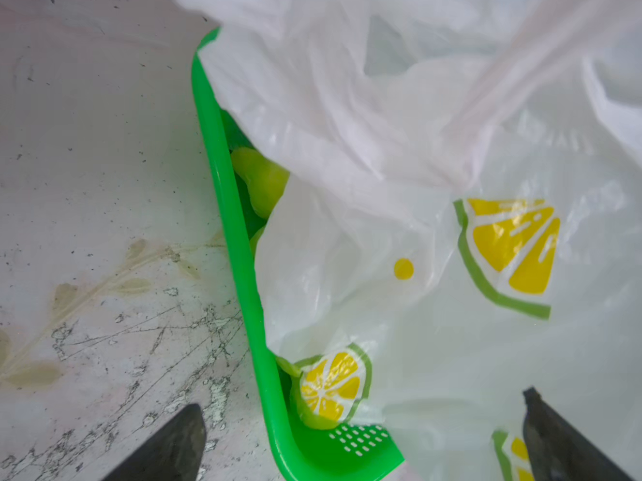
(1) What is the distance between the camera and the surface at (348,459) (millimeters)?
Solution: approx. 270 millimeters
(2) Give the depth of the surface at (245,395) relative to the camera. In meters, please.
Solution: approx. 0.321 meters
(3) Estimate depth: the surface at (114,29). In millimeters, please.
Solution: approx. 337 millimeters
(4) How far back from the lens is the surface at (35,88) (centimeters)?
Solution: approx. 30.0 centimeters
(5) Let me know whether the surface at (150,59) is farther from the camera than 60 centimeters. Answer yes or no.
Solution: no
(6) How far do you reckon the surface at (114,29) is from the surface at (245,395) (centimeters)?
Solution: approx. 34.7 centimeters
